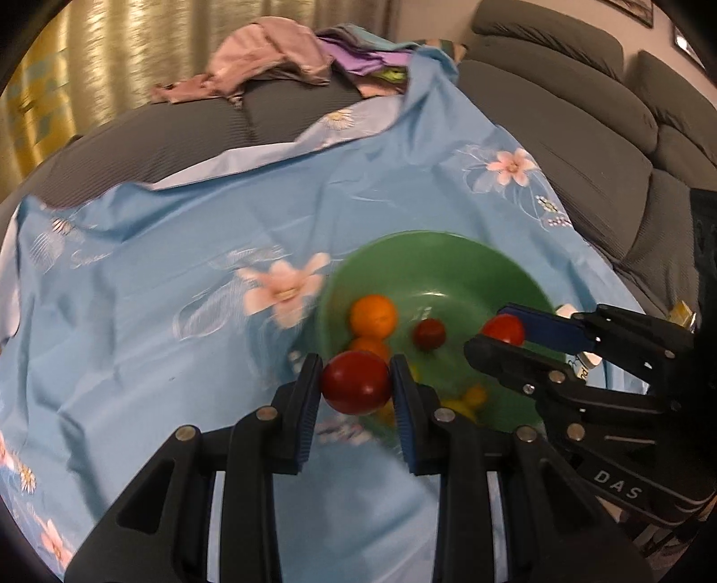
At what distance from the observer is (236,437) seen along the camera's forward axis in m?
0.063

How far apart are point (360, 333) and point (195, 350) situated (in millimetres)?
164

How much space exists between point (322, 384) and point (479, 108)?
0.744 metres

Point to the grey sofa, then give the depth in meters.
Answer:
[560, 148], 0.477 meters

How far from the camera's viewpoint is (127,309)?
0.809 feet

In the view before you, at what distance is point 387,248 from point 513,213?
37.2cm

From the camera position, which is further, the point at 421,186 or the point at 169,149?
the point at 421,186

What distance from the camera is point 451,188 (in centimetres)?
50.4

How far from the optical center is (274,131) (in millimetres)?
454

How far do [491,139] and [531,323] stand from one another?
23.90 inches

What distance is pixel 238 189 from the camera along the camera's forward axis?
0.428 meters

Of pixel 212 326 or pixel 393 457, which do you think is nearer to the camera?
pixel 393 457

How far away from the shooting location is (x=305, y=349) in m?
0.221

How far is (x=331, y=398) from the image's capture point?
10.4cm

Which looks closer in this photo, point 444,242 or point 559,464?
point 559,464

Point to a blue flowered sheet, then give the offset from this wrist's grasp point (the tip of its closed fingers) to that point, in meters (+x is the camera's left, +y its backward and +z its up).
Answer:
(179, 269), offset (0.234, -0.172, 0.066)

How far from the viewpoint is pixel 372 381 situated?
10.3 cm

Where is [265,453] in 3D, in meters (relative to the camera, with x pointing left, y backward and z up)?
(0.026, -0.063, -0.044)

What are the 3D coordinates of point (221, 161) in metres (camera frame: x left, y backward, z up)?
(0.247, -0.405, 0.236)

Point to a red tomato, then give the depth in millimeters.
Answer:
(356,380), 102 millimeters
